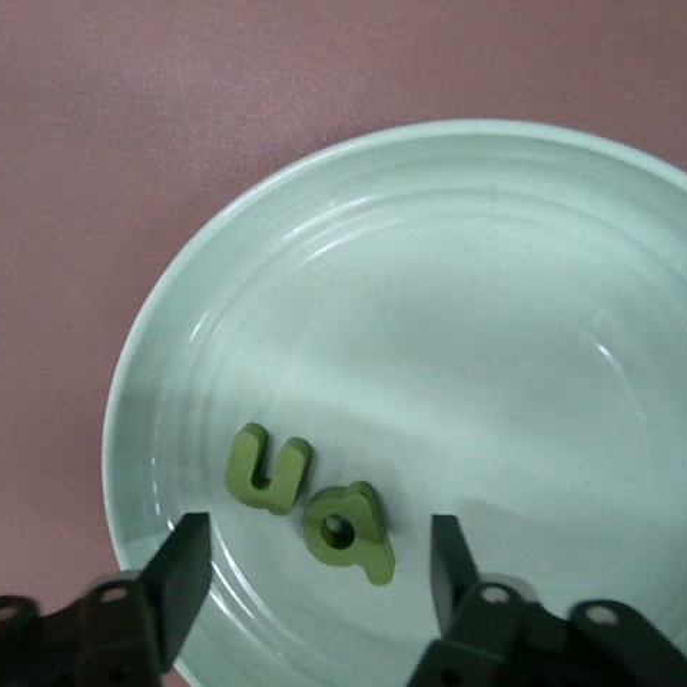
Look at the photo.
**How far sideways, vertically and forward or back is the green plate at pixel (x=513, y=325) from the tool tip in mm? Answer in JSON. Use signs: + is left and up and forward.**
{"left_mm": -56, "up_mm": 69, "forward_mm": 1}

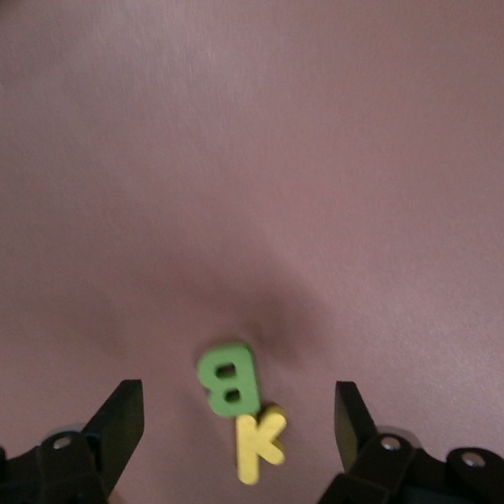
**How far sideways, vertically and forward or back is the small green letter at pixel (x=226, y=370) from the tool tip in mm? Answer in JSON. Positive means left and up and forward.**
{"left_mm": 7, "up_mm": 8, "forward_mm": 23}

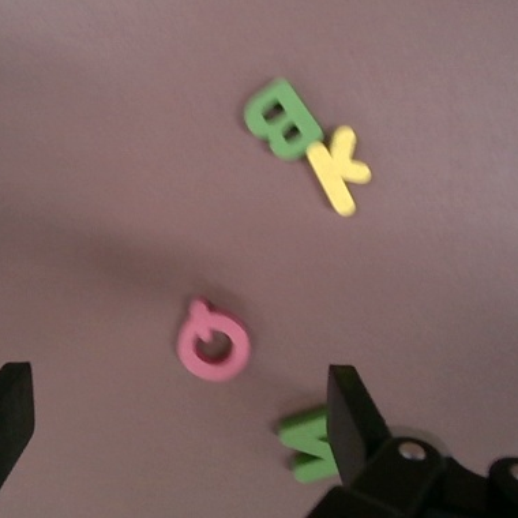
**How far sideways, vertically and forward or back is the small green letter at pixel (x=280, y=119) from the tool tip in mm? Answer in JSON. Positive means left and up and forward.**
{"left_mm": -39, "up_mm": 89, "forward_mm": 67}

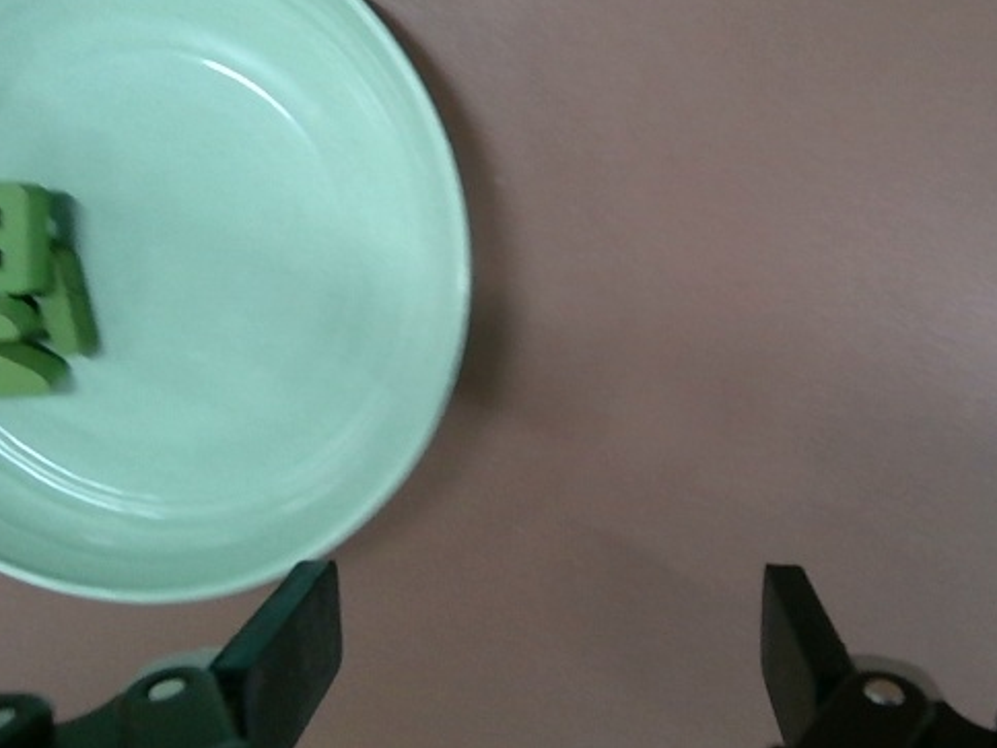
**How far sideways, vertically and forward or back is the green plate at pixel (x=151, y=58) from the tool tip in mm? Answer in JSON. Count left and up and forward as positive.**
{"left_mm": 120, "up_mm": 130, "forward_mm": 77}

